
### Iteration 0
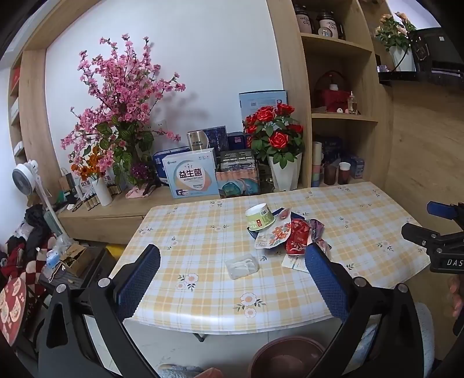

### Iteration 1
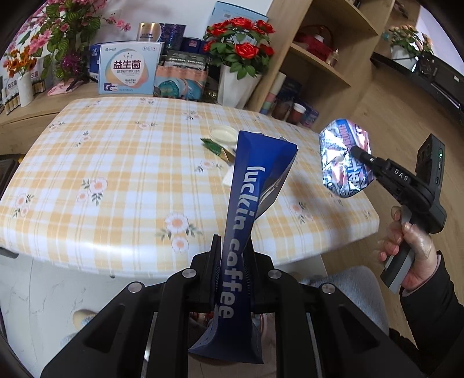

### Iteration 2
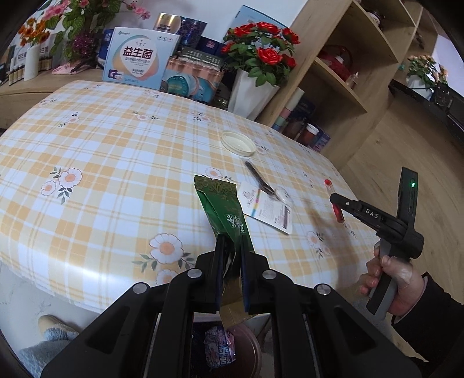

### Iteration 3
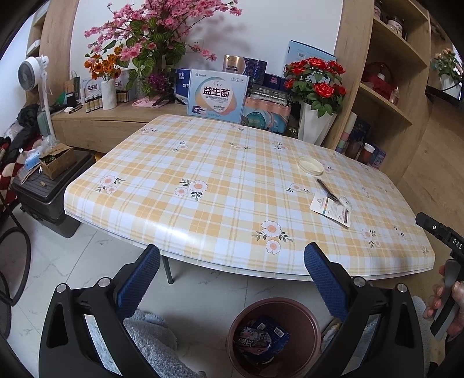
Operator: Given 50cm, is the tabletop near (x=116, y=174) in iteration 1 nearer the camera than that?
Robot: yes

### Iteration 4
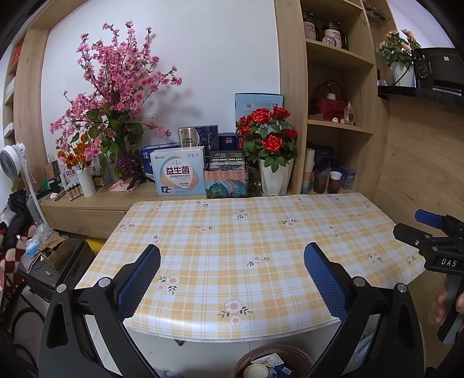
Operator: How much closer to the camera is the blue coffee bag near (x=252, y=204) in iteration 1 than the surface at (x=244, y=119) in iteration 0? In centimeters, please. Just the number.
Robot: 86.0
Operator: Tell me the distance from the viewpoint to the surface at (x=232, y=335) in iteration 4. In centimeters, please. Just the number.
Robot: 28.7
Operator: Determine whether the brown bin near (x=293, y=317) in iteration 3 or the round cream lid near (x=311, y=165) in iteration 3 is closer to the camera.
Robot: brown bin
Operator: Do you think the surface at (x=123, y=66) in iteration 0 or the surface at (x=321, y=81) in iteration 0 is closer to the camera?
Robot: surface at (x=123, y=66) in iteration 0
